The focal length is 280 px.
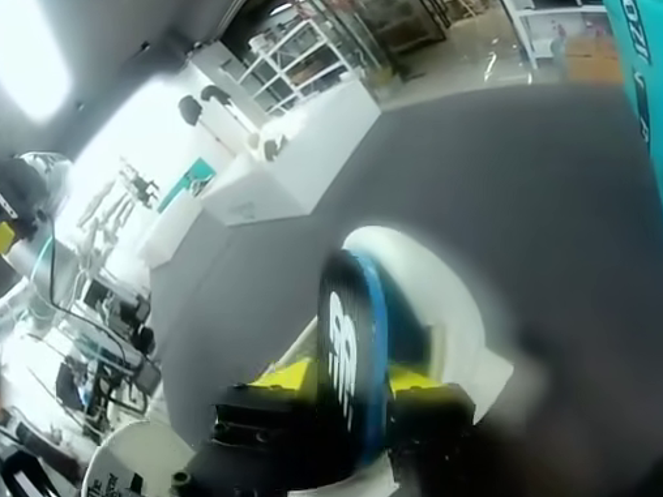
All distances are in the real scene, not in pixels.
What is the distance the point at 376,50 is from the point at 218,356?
3682 mm

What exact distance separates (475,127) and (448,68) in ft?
10.664

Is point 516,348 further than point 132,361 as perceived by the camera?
No

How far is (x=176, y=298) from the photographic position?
632 mm

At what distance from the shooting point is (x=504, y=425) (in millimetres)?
109

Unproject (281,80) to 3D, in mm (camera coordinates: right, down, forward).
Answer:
(-861, -2756, 3865)

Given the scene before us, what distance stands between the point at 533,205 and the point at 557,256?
56 mm

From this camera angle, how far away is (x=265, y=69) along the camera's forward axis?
12.417 ft

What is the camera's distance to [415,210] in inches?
10.61

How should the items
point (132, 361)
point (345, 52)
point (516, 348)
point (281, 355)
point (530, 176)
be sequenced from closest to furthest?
point (516, 348) < point (530, 176) < point (281, 355) < point (132, 361) < point (345, 52)

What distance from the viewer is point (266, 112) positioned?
4.576 m

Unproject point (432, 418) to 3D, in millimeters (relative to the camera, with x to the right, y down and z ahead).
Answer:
(30, 52, 68)

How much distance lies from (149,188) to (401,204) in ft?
5.492

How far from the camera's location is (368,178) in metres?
0.369

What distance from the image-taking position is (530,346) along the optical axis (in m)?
0.128

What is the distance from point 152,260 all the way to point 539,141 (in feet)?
4.687

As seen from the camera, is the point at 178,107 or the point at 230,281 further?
the point at 178,107

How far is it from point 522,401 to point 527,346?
3.5 centimetres

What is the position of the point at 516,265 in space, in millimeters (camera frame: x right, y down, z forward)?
(132, 11, 165)

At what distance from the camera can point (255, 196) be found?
44.5 cm

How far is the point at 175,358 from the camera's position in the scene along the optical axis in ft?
1.417

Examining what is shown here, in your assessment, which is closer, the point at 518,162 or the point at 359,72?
the point at 518,162

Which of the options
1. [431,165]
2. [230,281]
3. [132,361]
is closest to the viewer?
[431,165]
